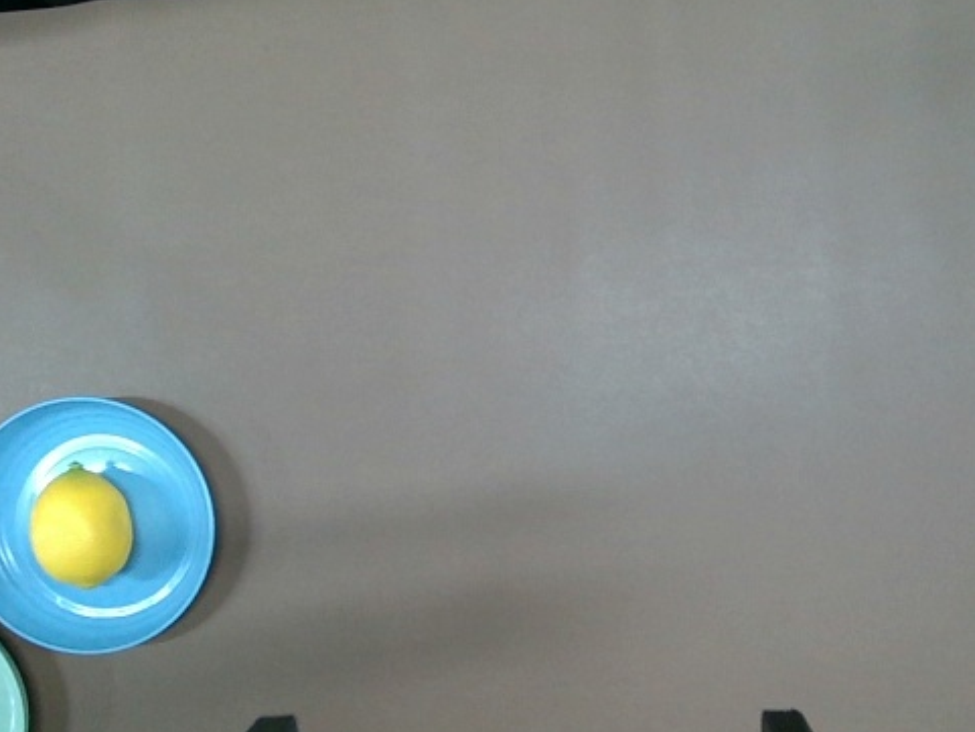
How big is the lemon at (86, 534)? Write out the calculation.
Physical span ≈ 7.8 cm
Opposite edges: (42, 490), (121, 569)
Span in pixels = √((121 − 42)² + (569 − 490)²) = 112 px
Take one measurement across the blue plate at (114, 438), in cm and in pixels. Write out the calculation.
Physical span ≈ 19.5 cm
Opposite edges: (85, 398), (85, 651)
Span in pixels = 651 − 398 = 253 px
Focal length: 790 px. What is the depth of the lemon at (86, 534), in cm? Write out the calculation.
Depth = focal length × physical span ÷ span in pixels = 790 × 7.8 ÷ 112 = 55.0 cm
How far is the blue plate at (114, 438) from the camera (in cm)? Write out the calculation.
Depth = focal length × physical span ÷ span in pixels = 790 × 19.5 ÷ 253 = 60.9 cm
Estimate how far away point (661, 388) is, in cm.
61.4
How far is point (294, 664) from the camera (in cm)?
62.4
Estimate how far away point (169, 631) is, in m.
0.623
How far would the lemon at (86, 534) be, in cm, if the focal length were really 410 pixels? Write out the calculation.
Depth = focal length × physical span ÷ span in pixels = 410 × 7.8 ÷ 112 = 28.6 cm
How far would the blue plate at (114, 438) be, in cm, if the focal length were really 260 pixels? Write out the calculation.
Depth = focal length × physical span ÷ span in pixels = 260 × 19.5 ÷ 253 = 20.0 cm
